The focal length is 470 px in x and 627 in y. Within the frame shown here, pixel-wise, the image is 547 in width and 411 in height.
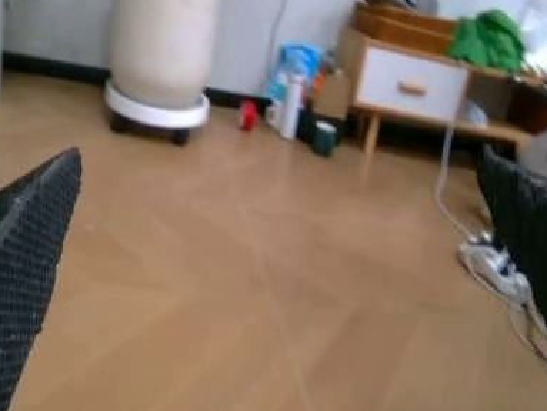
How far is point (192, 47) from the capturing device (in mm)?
1632

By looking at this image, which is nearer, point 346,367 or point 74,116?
point 346,367

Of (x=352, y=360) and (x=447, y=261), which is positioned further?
(x=447, y=261)

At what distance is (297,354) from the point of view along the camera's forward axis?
1.013 meters

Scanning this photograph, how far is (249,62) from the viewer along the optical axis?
225.8 centimetres

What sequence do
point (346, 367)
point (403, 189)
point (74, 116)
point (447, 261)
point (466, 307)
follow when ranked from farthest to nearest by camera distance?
point (403, 189) → point (74, 116) → point (447, 261) → point (466, 307) → point (346, 367)

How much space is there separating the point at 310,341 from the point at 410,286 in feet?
1.411

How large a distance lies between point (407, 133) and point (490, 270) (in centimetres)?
130.6

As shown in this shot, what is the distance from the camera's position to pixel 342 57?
2242 millimetres

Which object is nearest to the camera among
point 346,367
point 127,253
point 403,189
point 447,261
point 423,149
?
point 346,367

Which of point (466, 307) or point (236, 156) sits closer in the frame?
point (466, 307)

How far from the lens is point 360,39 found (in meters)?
2.077

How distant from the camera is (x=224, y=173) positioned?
5.428ft

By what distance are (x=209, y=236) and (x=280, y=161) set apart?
64.4 cm

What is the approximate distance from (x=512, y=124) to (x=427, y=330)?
5.151 ft

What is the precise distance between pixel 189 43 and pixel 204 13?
0.327 ft

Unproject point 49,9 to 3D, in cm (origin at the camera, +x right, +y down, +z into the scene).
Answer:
(-102.0, -66.9, 197.2)

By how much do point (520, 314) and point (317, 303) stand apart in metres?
0.616

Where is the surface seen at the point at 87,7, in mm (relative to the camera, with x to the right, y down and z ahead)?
(-852, -681, 2008)

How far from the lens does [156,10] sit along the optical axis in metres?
1.544

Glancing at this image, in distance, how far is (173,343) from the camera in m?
0.937

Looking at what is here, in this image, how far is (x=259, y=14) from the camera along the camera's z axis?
7.197 feet

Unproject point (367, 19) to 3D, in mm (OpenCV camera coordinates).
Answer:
(427, -638, 2104)
